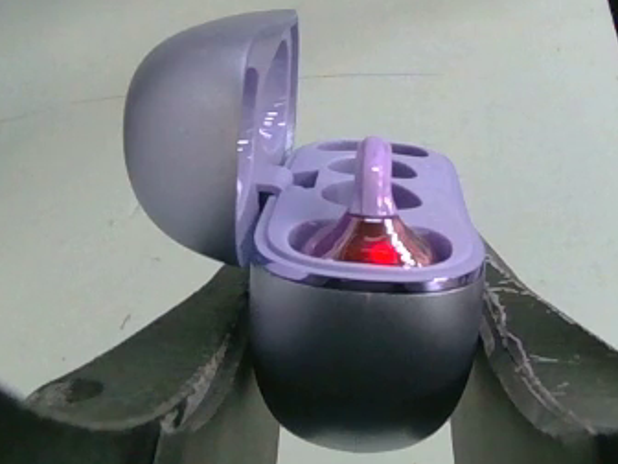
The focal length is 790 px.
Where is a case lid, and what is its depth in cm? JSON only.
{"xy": [216, 81], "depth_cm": 9.3}
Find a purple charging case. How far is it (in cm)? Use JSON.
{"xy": [361, 326], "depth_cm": 8.2}
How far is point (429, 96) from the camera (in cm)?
39.9
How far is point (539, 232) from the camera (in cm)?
36.0
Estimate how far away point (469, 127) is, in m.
0.389
